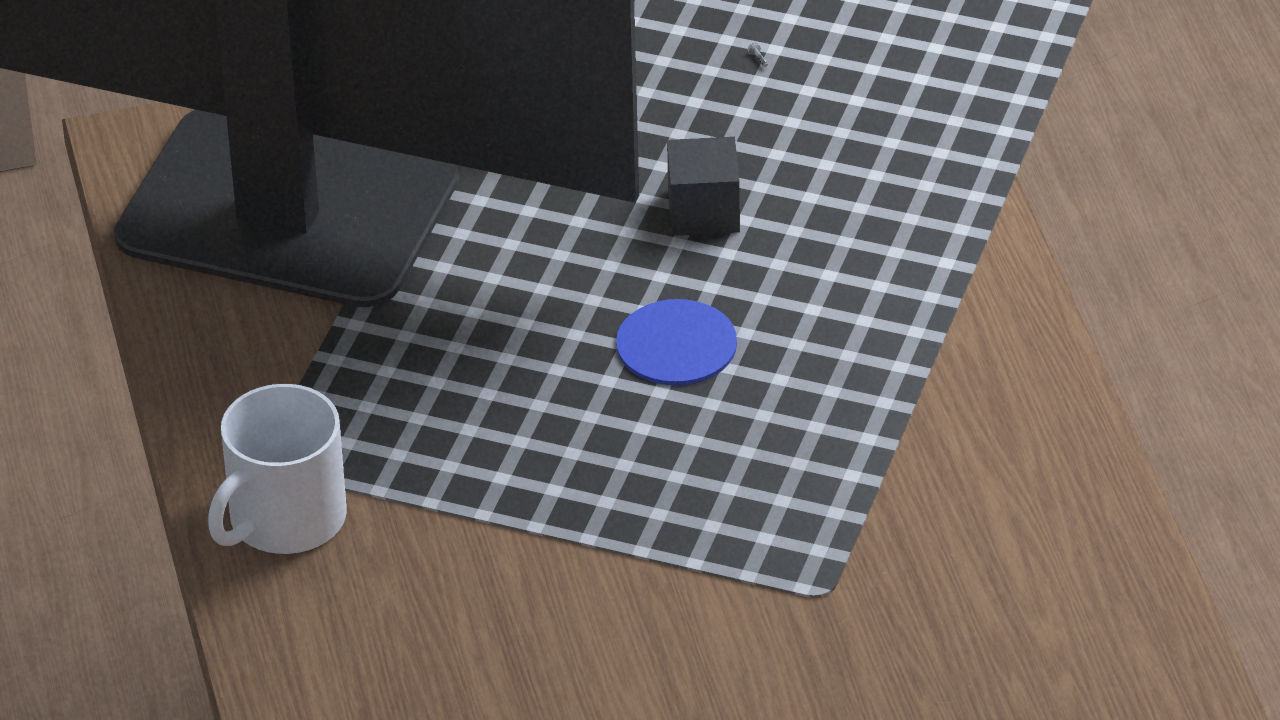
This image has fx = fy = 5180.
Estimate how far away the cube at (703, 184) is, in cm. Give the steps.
Physical span ≈ 6.9 cm
Opposite edges: (701, 138), (706, 233)
Apparent span = √((706 - 701)² + (233 - 138)²) = 95 px
Distance from the camera = focal length × physical span / apparent span = 5180 × 6.9 / 95 = 376.2 cm
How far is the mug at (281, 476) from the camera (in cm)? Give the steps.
Physical span ≈ 11.5 cm
Opposite edges: (271, 552), (295, 385)
Apparent span = √((295 - 271)² + (552 - 385)²) = 169 px
Distance from the camera = focal length × physical span / apparent span = 5180 × 11.5 / 169 = 352.5 cm
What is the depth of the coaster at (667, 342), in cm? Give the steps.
Physical span ≈ 8.4 cm
Opposite edges: (617, 342), (736, 342)
Apparent span = 736 - 617 = 119 px
Distance from the camera = focal length × physical span / apparent span = 5180 × 8.4 / 119 = 365.6 cm
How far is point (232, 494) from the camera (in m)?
3.523
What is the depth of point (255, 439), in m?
3.558
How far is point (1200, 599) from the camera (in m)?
3.489
